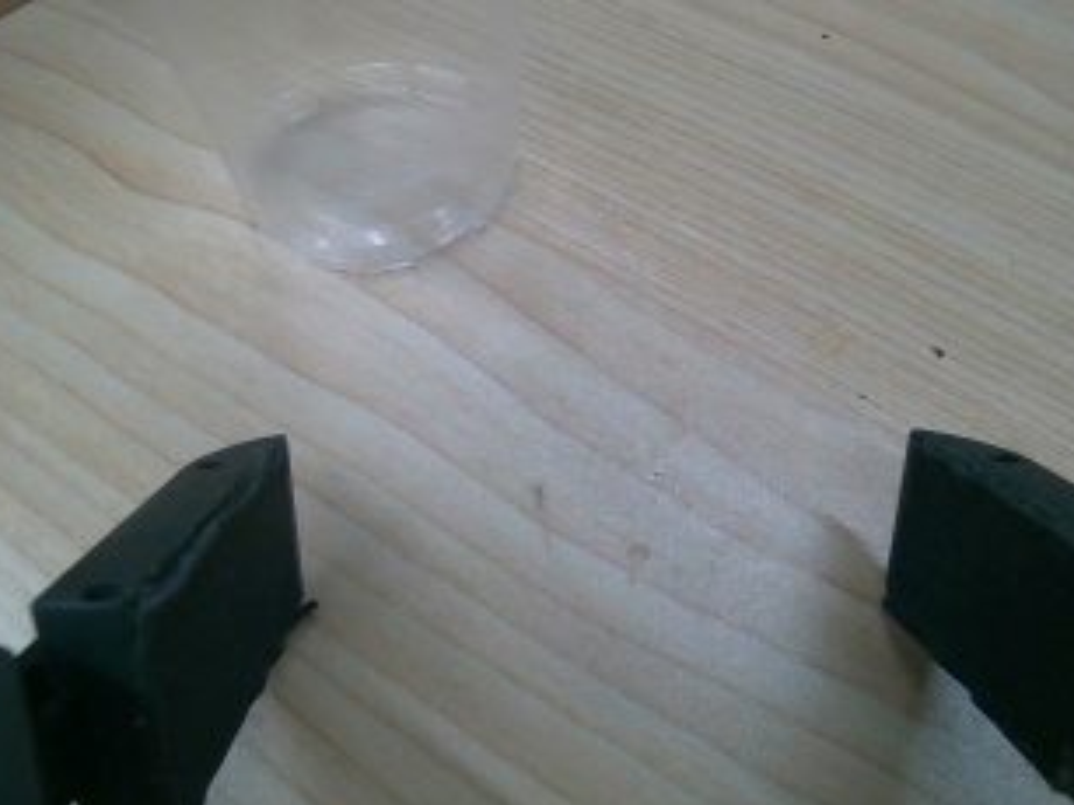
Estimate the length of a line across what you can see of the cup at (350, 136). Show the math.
Real size ≈ 5.6 cm
Edges: (215, 136), (516, 136)
Size in pixels = 516 − 215 = 301 px
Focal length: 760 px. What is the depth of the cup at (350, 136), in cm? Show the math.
Distance = focal length × real size / size in pixels = 760 × 5.6 / 301 = 14.1 cm
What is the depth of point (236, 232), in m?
0.132
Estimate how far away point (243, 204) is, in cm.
13.6
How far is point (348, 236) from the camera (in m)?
0.127
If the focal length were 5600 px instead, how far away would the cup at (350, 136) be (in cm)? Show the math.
Distance = focal length × real size / size in pixels = 5600 × 5.6 / 301 = 104.2 cm
